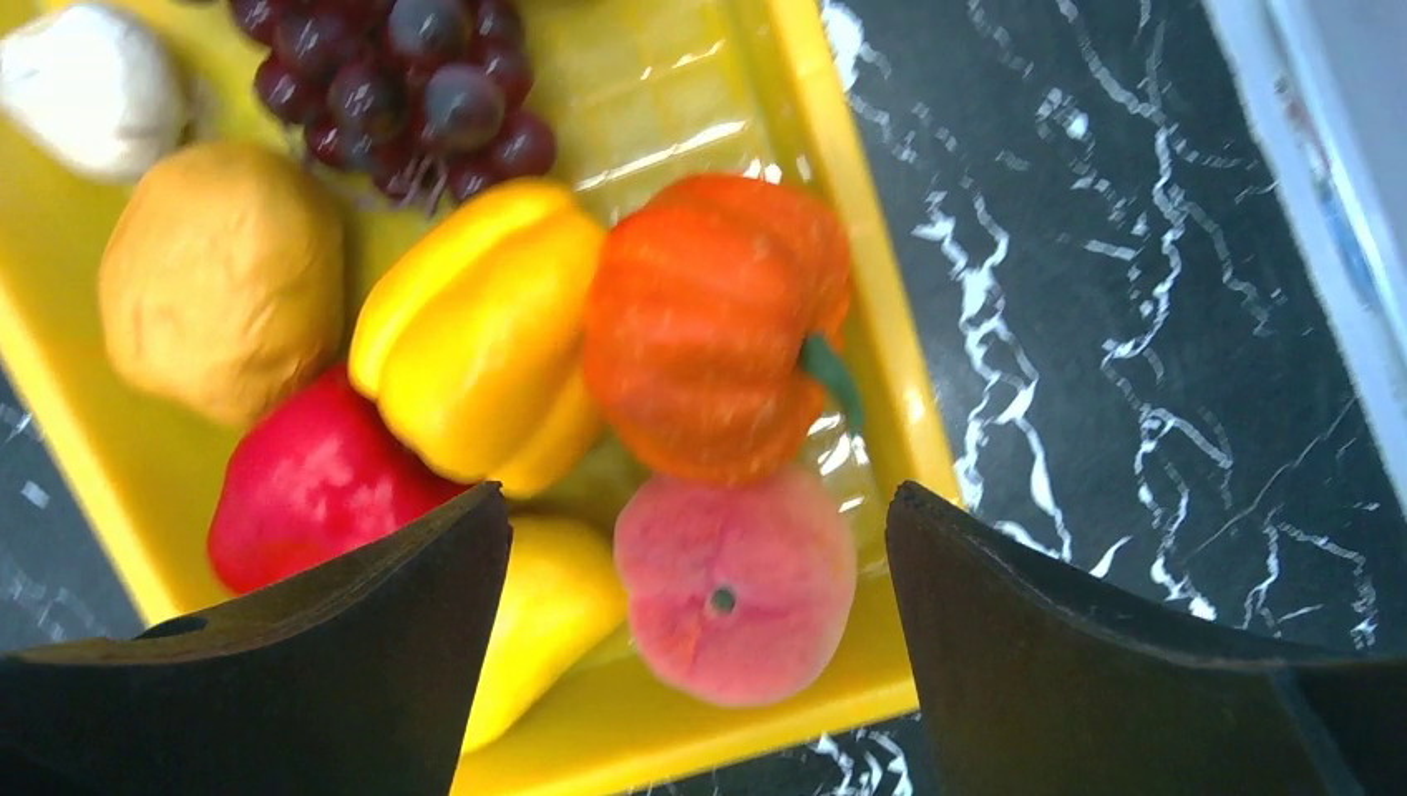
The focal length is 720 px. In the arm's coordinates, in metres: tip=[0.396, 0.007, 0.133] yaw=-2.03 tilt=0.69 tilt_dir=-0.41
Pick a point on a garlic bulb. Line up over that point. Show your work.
Garlic bulb: pixel (90, 83)
Going straight down, the gripper lands at: (700, 461)
Error right in the picture ≈ -0.177 m
Error up in the picture ≈ 0.100 m
Picture right, in the arm's axes = (cos(yaw), sin(yaw)) = (cos(-2.03), sin(-2.03)) = (-0.443, -0.896)
Picture up, in the arm's axes = (-sin(yaw), cos(yaw)) = (0.896, -0.443)
Move = error right × picture right + error up × picture up = -0.177 × (-0.443, -0.896) + 0.100 × (0.896, -0.443) = (0.168, 0.114) m
Target = tip + move = (0.396, 0.007) + (0.168, 0.114) = (0.564, 0.121) m
Length of the move = √(0.168² + 0.114²) = 0.203 m
Lined up already (within 0.02 m)? 0.203 ≥ 0.02, so no
